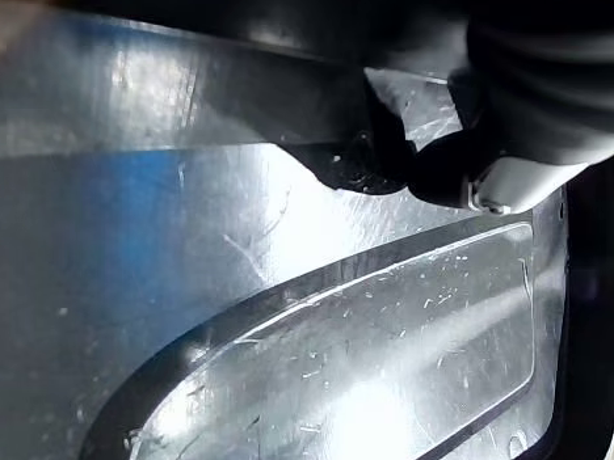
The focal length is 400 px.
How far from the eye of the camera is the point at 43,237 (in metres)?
0.065

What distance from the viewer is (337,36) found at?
83mm

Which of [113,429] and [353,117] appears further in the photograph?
[353,117]

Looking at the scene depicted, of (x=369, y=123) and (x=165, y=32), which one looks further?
(x=369, y=123)

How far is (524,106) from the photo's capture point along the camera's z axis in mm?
65

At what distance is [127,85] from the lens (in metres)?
0.069

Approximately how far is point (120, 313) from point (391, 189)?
7.2 cm

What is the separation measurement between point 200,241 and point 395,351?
6.8 centimetres

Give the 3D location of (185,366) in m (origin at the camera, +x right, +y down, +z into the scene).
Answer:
(-0.024, 0.027, 0.078)

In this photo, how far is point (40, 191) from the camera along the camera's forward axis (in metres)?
0.064

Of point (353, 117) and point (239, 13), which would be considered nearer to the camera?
point (239, 13)

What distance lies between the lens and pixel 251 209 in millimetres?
84

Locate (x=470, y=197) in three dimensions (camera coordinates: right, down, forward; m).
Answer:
(0.036, -0.007, 0.088)

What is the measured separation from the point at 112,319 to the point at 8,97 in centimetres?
3.9

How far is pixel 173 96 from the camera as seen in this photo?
74mm

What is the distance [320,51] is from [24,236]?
66mm

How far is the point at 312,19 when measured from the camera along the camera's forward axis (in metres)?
0.079

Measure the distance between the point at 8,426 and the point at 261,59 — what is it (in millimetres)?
79

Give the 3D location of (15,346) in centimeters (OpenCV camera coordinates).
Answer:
(-4.7, 1.9, 6.4)

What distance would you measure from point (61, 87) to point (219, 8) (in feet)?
0.098

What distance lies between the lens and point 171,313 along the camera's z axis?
7.7cm
